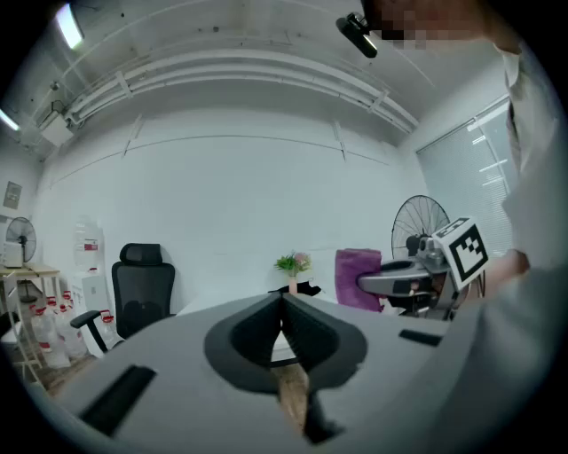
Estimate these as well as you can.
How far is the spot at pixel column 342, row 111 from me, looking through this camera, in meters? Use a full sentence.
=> The distance from the camera to the spot at pixel column 342, row 111 is 1.603 meters.
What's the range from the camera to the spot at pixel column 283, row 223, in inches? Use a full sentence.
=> The z-distance from the camera to the spot at pixel column 283, row 223 is 42.7 inches.
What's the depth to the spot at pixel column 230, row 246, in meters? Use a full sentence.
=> In camera coordinates, the spot at pixel column 230, row 246 has a depth of 0.957 meters.
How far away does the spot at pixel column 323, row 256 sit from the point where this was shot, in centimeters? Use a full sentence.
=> The range from the camera to the spot at pixel column 323, row 256 is 112.1 centimeters.
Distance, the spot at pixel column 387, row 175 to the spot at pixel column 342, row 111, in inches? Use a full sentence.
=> The distance separating the spot at pixel column 387, row 175 and the spot at pixel column 342, row 111 is roughly 47.6 inches.
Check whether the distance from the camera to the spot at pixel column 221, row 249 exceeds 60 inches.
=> no
